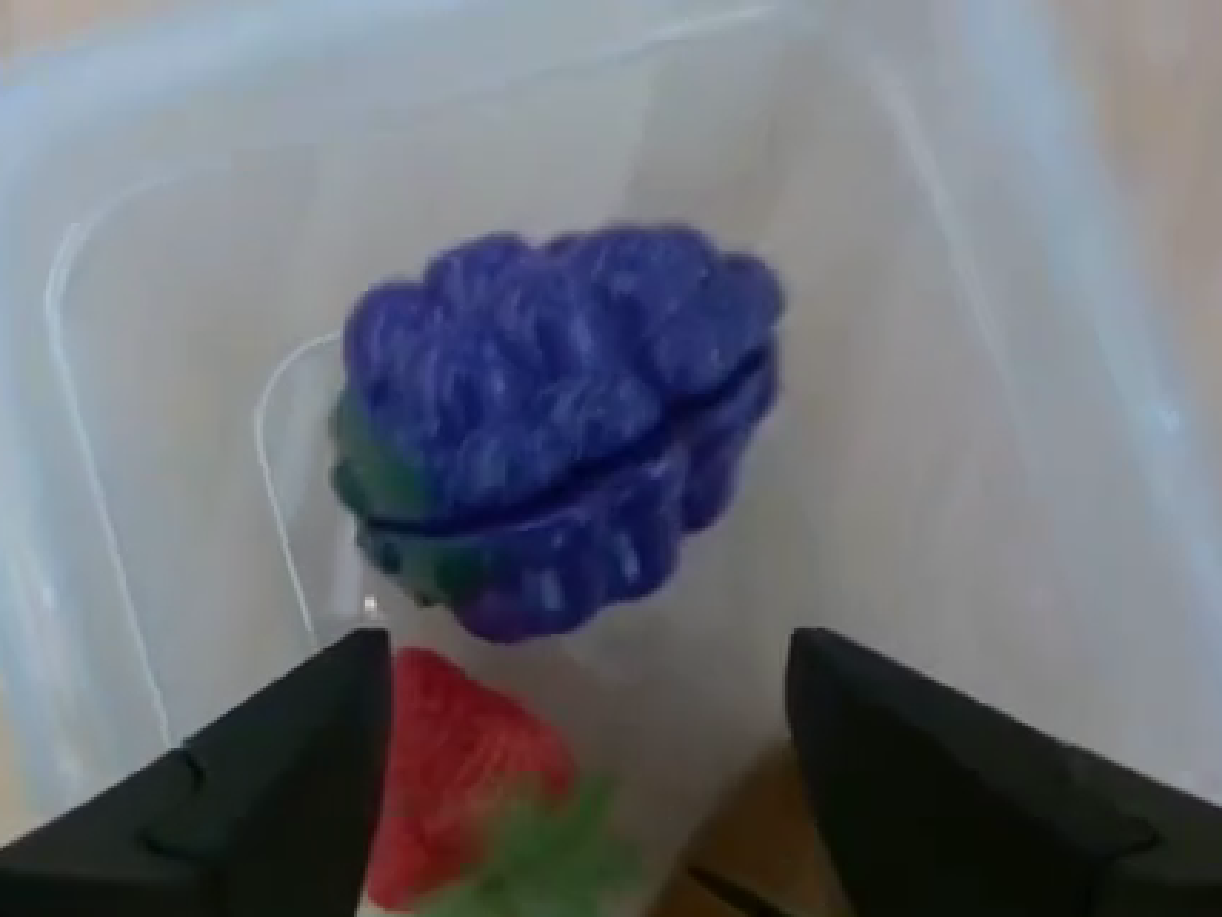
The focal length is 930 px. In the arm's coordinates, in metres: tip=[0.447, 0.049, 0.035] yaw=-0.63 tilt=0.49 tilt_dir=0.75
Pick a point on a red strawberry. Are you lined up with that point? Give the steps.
Red strawberry: at (463, 795)
Going straight down, the gripper lands at: (557, 668)
Gap right in the image ≈ -0.015 m
Gap up in the image ≈ -0.015 m
Image right, in the arm's axes = (cos(yaw), sin(yaw)) = (cos(-0.63), sin(-0.63)) = (0.808, -0.589)
Image up, in the arm's axes = (-sin(yaw), cos(yaw)) = (0.589, 0.808)
Move = gap right * image right + gap up * image up = -0.015 * (0.808, -0.589) + (-0.015) * (0.589, 0.808) = (-0.021, -0.003) m
New position = tip + move = (0.447, 0.049) + (-0.021, -0.003) = (0.426, 0.046) m
Length of the move = sqrt((-0.021)^2 + (-0.003)^2) = 0.021 m
Lined up (within 0.02 m)? 0.021 >= 0.02, so no
